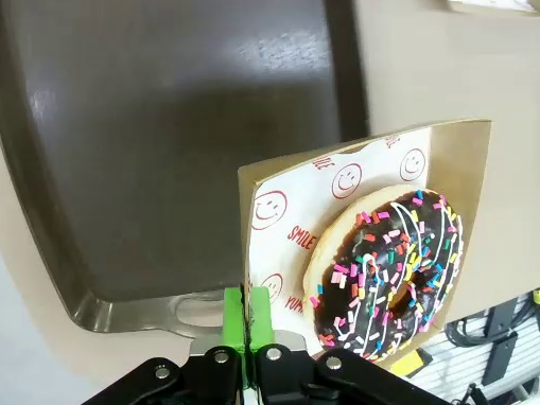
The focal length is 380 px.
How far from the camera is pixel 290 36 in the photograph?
0.887ft

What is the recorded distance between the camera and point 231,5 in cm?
25.7

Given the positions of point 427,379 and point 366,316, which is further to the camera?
point 427,379

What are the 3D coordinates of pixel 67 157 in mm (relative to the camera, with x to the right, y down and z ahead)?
(-167, -37, 286)

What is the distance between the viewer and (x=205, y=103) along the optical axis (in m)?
0.284

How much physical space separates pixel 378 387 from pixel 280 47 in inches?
9.73

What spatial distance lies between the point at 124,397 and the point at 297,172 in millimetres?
95

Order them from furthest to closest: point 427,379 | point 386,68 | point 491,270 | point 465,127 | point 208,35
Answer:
point 427,379, point 491,270, point 386,68, point 208,35, point 465,127

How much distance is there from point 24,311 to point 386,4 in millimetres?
466

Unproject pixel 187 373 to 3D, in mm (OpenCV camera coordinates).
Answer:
(-23, 49, 100)

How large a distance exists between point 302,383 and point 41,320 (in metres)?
0.370

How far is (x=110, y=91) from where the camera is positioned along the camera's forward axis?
27.0 centimetres

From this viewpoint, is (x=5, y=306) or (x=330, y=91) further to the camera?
(x=5, y=306)

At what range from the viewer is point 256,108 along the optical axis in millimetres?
289

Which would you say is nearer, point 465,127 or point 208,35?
point 465,127

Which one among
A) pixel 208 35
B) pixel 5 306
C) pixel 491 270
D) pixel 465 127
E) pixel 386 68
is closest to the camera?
pixel 465 127

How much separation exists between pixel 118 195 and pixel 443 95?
294 millimetres

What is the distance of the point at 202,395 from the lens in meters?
0.090

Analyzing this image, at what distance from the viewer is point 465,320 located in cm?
62.0

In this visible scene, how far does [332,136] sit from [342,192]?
16.0 cm

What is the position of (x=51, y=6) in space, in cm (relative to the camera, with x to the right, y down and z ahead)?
(-16.8, -15.3, 23.7)

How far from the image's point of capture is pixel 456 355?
67.3 cm

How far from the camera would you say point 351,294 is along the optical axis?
0.161 meters
